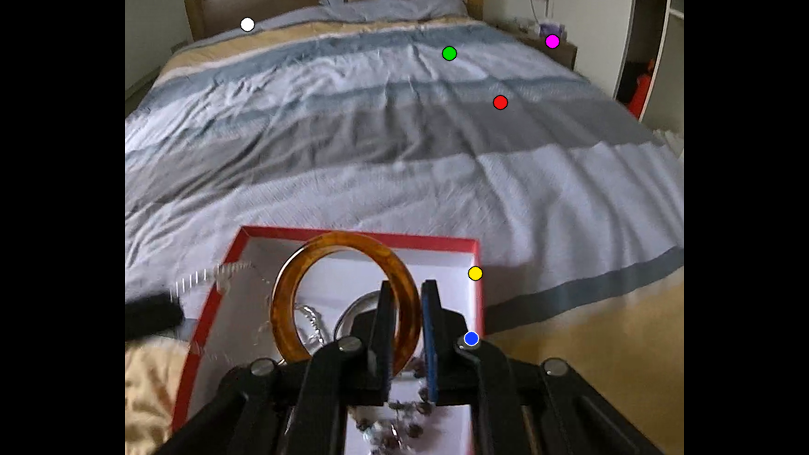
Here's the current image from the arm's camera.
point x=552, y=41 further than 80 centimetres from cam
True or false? True
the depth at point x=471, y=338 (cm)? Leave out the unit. 8.2
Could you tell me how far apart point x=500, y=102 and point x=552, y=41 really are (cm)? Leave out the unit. 129.6
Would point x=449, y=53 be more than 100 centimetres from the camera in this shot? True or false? False
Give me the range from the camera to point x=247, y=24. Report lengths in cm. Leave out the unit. 118.2
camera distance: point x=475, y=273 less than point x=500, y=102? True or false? True
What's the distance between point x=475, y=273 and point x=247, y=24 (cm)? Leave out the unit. 187.0
